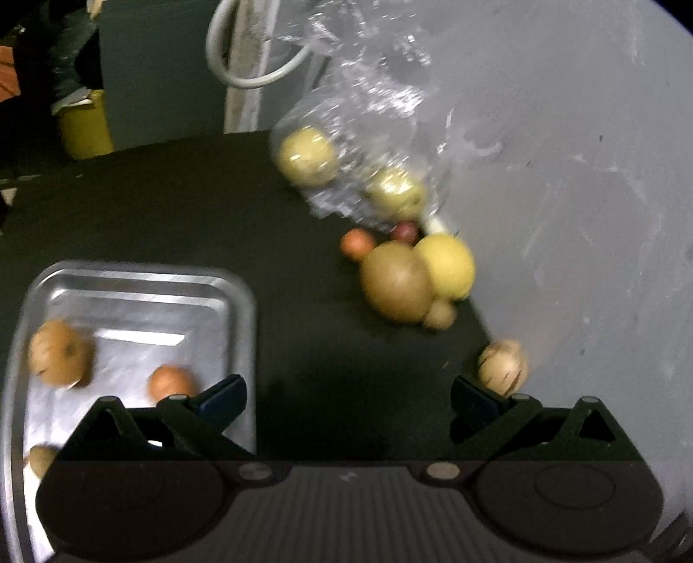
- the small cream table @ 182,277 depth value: small cream table not visible
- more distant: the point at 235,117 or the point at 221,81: the point at 235,117
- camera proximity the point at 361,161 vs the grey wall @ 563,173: the grey wall @ 563,173
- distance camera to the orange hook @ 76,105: no orange hook visible
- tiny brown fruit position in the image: 440,315
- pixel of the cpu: no cpu in this image
